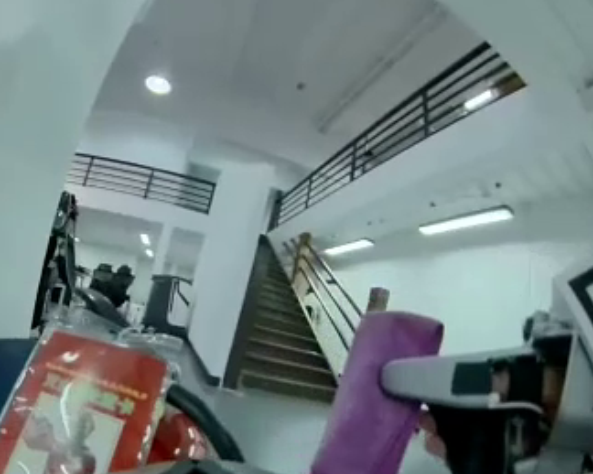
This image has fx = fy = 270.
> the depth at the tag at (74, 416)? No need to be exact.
Somewhere near 4 in.
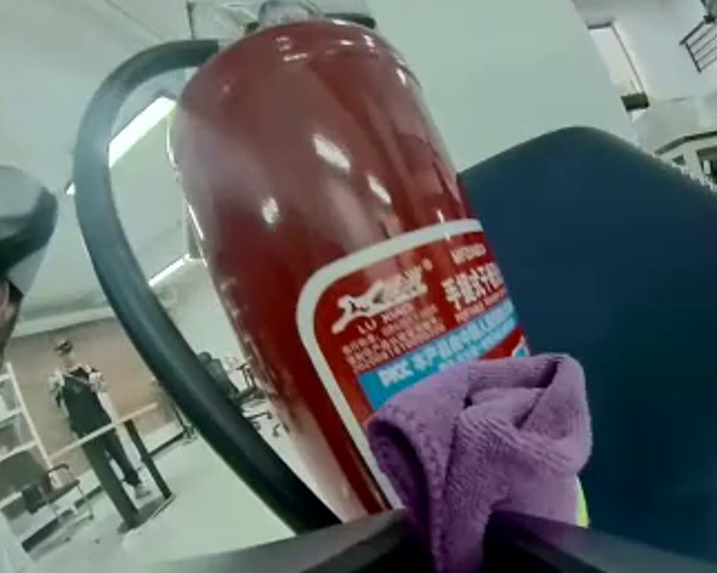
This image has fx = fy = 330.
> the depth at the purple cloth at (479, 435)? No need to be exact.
Somewhere near 3 in.
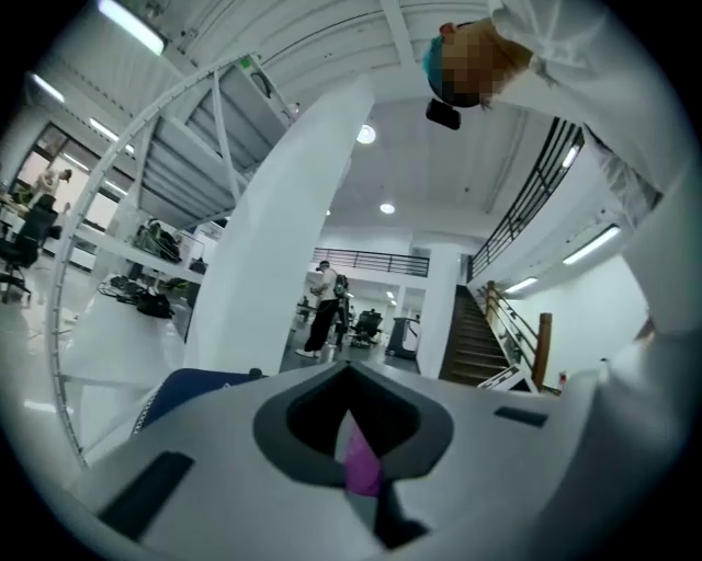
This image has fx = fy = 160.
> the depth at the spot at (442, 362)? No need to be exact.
Somewhere near 67 in.
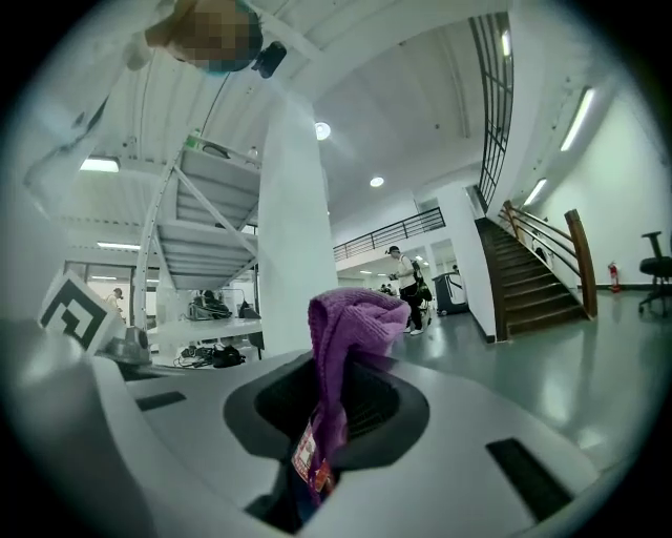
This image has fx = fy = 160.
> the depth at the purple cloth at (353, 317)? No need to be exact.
Somewhere near 3 in.
